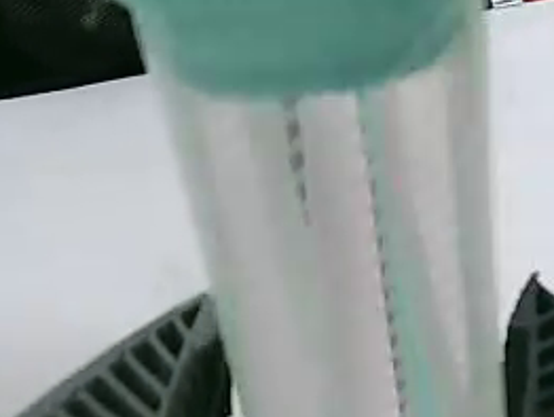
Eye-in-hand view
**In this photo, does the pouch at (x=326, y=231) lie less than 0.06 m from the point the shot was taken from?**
nope

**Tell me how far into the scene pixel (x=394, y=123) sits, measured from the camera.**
0.092 m

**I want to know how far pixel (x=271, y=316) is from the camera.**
0.109 m

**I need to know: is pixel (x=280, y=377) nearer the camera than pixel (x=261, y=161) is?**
nope

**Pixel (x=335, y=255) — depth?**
0.101 m

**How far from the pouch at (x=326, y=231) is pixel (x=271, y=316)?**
0.015 m

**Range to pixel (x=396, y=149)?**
0.094 m

